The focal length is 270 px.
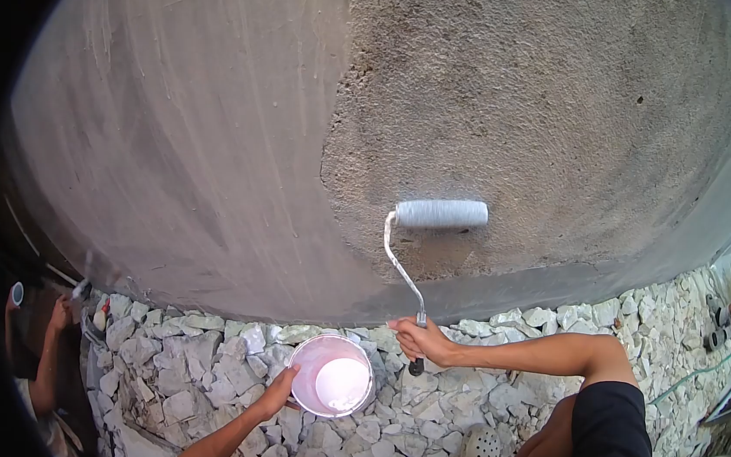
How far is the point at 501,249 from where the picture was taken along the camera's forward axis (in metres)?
0.414

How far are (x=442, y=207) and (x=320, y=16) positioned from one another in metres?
0.245

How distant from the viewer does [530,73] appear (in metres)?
0.187

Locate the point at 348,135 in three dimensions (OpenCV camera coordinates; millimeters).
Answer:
(-19, -93, 258)

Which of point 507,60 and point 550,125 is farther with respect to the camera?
point 550,125

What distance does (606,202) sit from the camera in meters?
0.313

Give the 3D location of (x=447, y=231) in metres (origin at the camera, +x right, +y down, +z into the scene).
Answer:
(0.119, 0.004, 0.378)

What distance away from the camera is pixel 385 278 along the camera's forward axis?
1.574ft

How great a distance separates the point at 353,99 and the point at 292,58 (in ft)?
0.231

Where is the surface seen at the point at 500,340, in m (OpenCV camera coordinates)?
(0.369, 0.315, 0.634)

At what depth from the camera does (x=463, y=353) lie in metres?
0.354

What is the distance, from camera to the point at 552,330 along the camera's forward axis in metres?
0.628

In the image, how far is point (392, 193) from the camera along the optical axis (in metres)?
0.321

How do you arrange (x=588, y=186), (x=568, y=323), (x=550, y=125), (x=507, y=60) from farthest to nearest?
(x=568, y=323) > (x=588, y=186) > (x=550, y=125) > (x=507, y=60)

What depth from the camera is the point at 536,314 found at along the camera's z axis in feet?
2.036

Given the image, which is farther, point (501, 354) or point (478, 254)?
point (478, 254)

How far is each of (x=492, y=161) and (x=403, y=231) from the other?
0.158m

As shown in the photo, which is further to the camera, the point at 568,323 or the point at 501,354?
the point at 568,323

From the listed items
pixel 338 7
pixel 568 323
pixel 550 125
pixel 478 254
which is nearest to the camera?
pixel 338 7

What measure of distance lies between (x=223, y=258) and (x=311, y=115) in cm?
32.5

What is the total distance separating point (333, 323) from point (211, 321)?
0.357 m

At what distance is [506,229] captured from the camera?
0.371m

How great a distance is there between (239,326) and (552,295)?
89.9 centimetres
